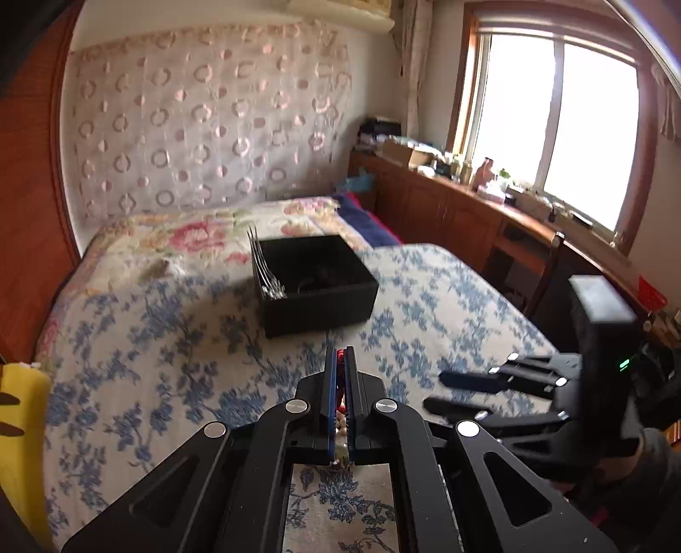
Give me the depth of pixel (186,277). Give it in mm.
339 mm.

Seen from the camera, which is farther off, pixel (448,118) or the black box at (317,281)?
Pixel (448,118).

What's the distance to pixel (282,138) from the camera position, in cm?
179.2 cm.

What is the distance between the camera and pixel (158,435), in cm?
16.1 cm.

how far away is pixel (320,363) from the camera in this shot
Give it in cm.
26.0 cm.

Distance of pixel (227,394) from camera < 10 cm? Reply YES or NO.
NO.

